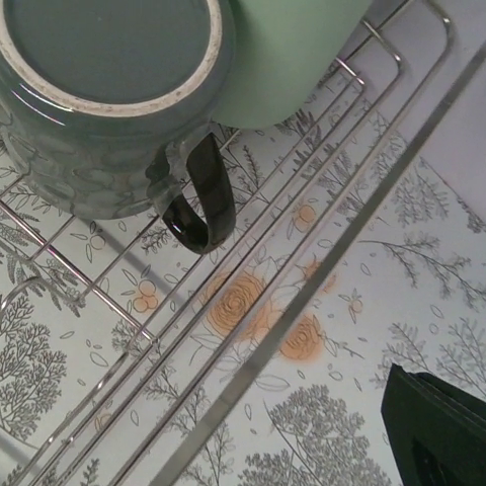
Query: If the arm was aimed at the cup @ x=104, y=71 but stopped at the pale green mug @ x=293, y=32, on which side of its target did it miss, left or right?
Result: Right.
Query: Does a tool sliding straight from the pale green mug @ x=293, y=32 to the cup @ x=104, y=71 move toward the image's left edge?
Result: Yes.
